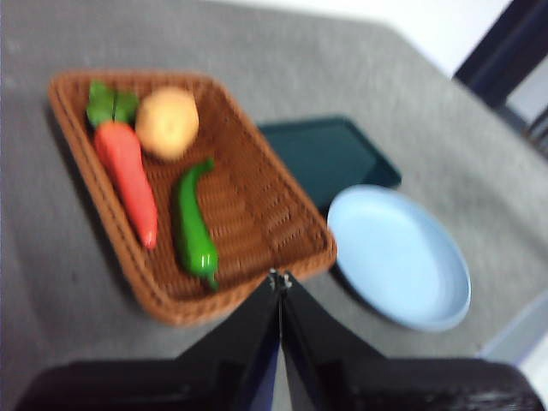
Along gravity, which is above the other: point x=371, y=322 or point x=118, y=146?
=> It's point x=118, y=146.
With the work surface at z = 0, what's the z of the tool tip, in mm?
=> The tips are 218 mm up.
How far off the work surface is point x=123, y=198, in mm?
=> Its height is 35 mm.
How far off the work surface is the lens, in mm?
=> It's 326 mm up.
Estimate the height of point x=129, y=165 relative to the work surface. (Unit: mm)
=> Its height is 43 mm.
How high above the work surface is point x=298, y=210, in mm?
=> It's 46 mm up.
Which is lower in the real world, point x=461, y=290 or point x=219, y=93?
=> It's point x=461, y=290.
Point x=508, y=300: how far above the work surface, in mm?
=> It's 0 mm up.
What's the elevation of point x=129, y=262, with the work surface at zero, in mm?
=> It's 63 mm up.
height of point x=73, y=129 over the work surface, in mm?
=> It's 60 mm up.
